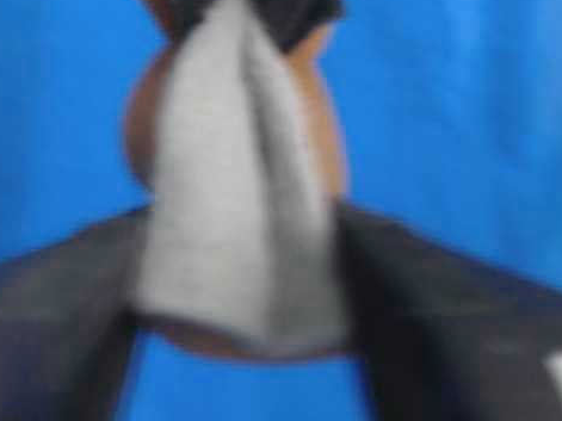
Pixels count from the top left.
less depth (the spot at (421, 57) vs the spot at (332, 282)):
the spot at (332, 282)
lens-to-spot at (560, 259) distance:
28.7cm
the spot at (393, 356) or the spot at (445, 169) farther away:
the spot at (445, 169)
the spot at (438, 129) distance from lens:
29.0cm
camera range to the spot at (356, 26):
29.3cm
